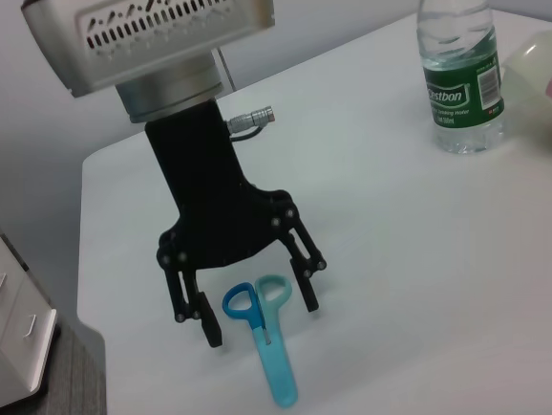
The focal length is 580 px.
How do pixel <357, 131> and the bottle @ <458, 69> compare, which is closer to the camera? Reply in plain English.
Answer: Out of pixel <357, 131> and the bottle @ <458, 69>, closest to the camera is the bottle @ <458, 69>.
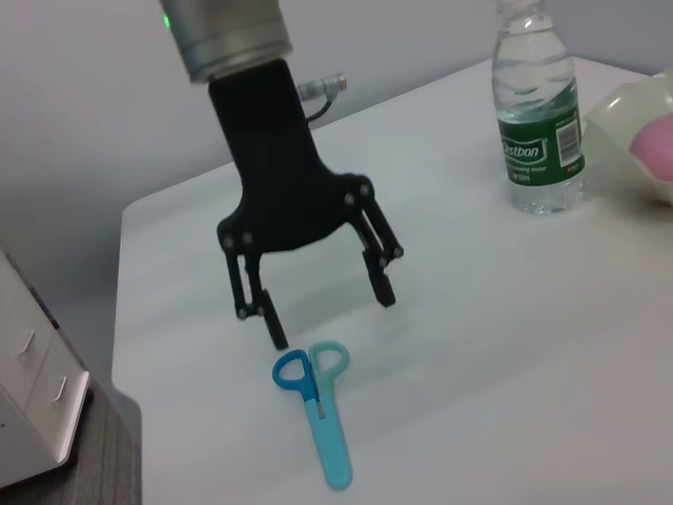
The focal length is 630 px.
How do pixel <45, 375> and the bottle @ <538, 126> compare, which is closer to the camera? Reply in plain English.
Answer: Out of pixel <45, 375> and the bottle @ <538, 126>, closest to the camera is the bottle @ <538, 126>.
